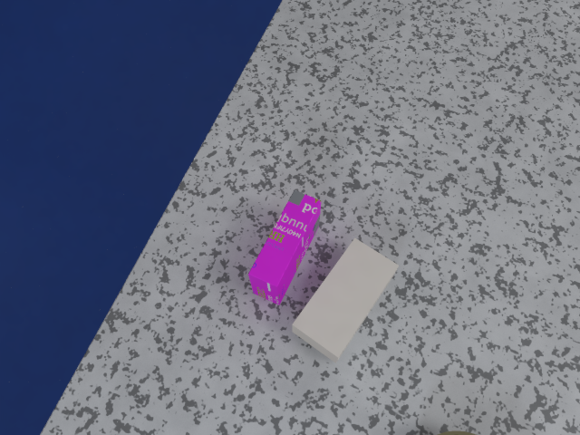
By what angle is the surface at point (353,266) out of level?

0 degrees

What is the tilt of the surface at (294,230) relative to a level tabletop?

0 degrees

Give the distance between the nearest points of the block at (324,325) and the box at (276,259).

2.7 centimetres

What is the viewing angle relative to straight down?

27 degrees

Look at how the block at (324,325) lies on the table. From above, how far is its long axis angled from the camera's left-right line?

54 degrees

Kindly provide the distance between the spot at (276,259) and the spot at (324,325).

7.8 centimetres

